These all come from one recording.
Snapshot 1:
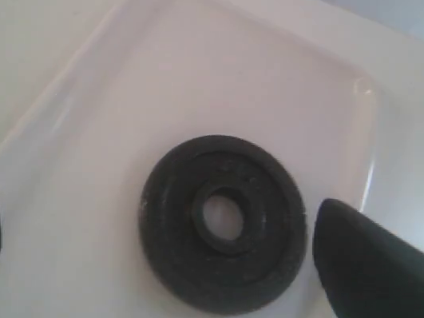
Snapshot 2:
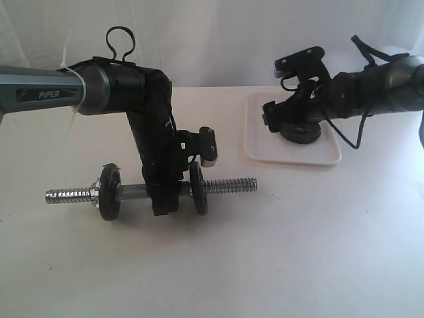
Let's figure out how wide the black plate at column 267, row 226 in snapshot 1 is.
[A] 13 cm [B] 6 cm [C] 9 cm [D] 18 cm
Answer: C
